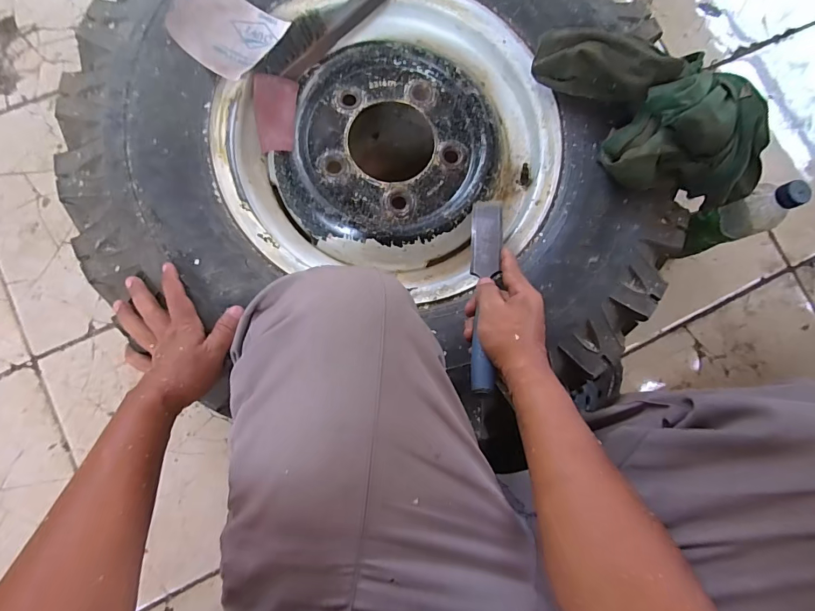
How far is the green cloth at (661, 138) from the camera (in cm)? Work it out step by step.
Edge pixels: (532, 62), (761, 162)
True size ~ 29.2 cm
Size in the image = sqrt((761 - 532)**2 + (162 - 62)**2) = 250 px
Focal length ~ 410 px
Distance from the camera = focal length * true size / size in the image = 410 * 29.2 / 250 = 47.9 cm
